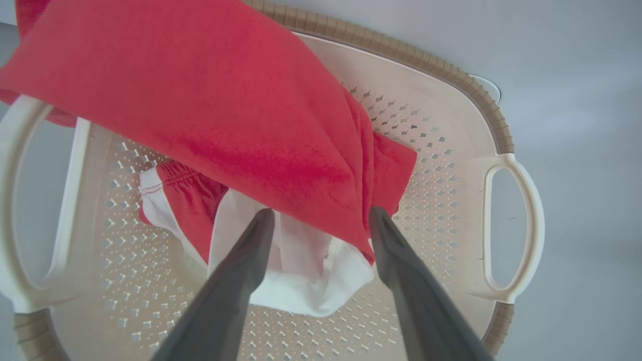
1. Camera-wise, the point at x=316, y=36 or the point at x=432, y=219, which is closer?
point at x=316, y=36
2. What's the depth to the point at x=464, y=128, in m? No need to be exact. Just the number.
0.18
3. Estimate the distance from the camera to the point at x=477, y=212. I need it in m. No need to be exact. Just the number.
0.17
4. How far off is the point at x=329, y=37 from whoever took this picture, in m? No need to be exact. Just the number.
0.17
